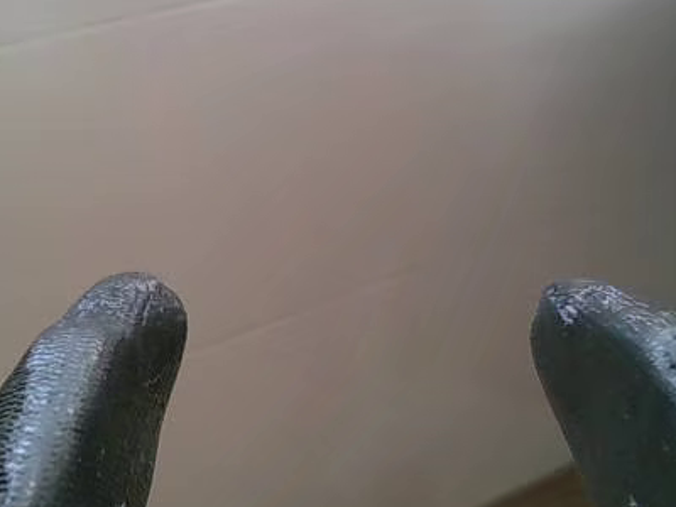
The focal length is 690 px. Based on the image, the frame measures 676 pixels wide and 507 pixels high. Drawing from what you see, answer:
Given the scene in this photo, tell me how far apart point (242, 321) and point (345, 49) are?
198mm

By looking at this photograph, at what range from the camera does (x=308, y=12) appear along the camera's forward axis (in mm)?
365

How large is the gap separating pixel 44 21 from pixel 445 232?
0.309 meters

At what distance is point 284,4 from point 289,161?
9.6 cm

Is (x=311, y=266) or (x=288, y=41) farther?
(x=311, y=266)

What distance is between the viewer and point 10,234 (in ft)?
1.194

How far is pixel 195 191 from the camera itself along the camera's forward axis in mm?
399

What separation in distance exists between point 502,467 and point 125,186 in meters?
0.630

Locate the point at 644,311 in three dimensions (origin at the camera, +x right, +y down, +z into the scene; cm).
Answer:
(3.6, 0.7, 8.3)

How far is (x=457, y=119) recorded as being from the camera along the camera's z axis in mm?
454

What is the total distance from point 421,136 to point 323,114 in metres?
0.076

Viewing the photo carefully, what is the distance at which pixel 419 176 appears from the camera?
0.468 m

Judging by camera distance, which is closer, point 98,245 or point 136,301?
point 136,301

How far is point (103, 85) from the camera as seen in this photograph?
339 mm

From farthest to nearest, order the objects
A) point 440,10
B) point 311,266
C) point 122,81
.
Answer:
point 311,266 → point 440,10 → point 122,81

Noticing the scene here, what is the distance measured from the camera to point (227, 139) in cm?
38.8

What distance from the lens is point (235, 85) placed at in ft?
1.217

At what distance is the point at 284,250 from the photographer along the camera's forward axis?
45.5 cm

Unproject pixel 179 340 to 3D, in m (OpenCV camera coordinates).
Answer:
(-0.023, 0.013, 0.100)

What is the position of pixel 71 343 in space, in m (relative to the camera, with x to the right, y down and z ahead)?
(-0.029, 0.010, 0.074)

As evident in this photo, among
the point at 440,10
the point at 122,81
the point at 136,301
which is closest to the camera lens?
the point at 136,301

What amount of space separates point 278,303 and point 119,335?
40.2 centimetres

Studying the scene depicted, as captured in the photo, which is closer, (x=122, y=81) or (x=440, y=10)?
(x=122, y=81)
